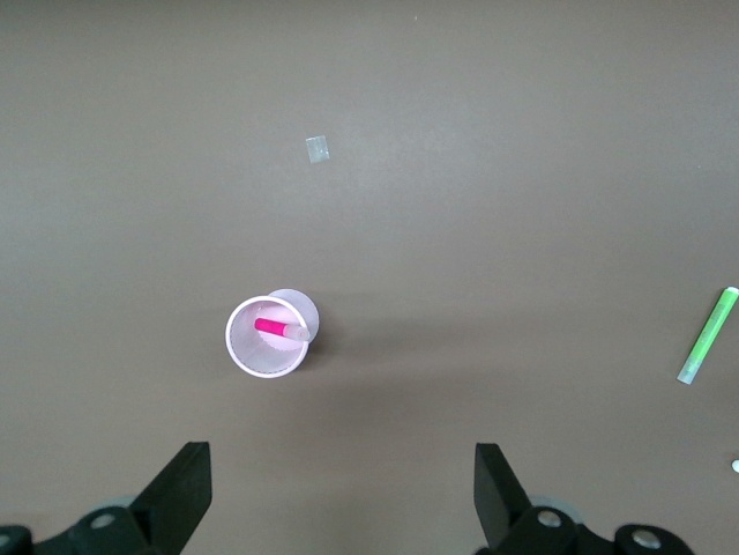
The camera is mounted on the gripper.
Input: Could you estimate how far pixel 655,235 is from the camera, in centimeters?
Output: 54.4 centimeters
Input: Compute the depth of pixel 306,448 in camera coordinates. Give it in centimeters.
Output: 59.6 centimeters
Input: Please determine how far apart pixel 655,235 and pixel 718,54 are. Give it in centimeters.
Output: 21.6 centimeters
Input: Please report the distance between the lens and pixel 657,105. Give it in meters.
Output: 0.527 meters
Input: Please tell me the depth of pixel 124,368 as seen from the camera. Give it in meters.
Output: 0.594 meters
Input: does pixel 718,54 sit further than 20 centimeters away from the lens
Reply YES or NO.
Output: YES
